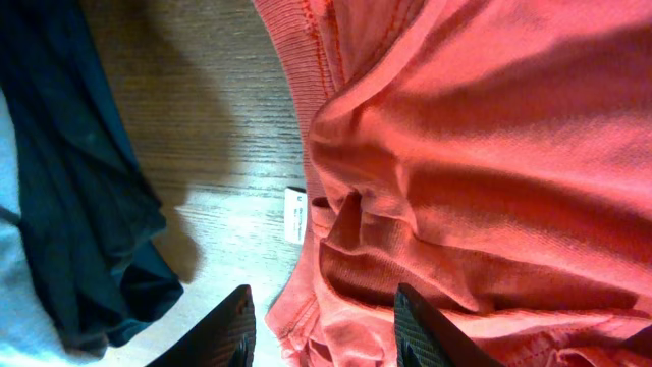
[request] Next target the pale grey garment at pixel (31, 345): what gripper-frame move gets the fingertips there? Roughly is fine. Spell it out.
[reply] eleven centimetres to the left, then four centimetres down, then one centimetre forward
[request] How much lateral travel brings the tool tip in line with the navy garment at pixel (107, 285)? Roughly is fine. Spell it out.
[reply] ten centimetres to the left
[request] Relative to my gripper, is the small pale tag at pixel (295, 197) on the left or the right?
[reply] left
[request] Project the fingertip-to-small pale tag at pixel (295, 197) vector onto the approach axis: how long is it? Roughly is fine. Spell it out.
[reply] seven centimetres
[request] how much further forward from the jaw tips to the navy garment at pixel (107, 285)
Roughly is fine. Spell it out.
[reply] four centimetres
